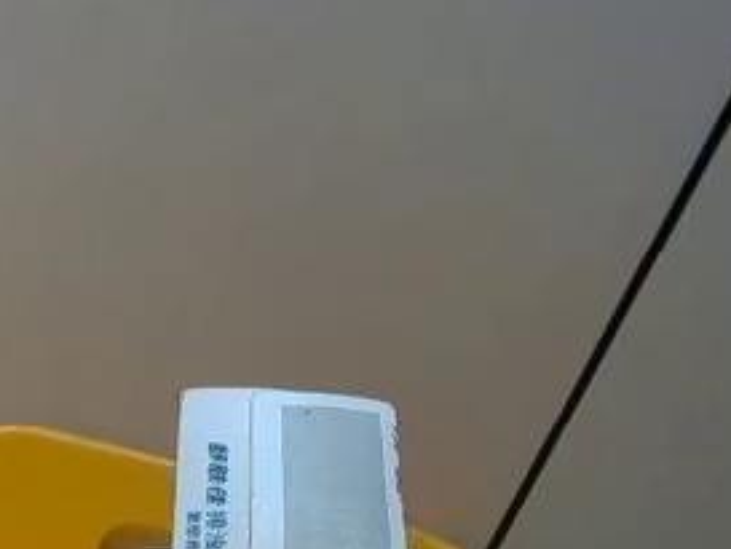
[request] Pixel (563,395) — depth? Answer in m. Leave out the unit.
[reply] 0.357
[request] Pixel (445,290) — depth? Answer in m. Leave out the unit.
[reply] 0.340
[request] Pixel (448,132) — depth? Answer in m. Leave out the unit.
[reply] 0.316
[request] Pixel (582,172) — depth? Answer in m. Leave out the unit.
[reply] 0.322
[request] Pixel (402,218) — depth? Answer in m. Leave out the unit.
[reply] 0.328
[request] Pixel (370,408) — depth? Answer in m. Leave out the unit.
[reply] 0.162
